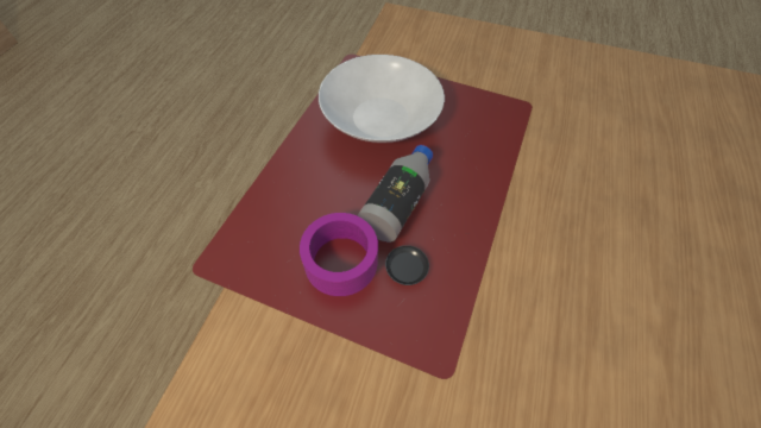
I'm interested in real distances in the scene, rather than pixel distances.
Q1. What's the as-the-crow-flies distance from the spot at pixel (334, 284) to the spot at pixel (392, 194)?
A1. around 144 millimeters

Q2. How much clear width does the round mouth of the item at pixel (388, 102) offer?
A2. around 203 millimeters

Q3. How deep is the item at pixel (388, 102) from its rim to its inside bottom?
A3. around 51 millimeters

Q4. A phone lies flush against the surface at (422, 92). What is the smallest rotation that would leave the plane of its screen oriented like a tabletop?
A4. around 42°

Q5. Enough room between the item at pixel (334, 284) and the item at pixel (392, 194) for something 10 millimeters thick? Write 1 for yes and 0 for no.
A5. 0

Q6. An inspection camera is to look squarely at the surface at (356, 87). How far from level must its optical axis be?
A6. around 51°

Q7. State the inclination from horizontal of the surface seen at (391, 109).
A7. around 0°

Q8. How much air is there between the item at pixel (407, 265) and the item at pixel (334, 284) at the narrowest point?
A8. around 11 millimeters

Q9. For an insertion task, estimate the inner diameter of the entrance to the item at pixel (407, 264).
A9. around 57 millimeters

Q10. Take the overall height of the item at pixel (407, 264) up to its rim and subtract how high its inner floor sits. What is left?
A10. around 8 millimeters

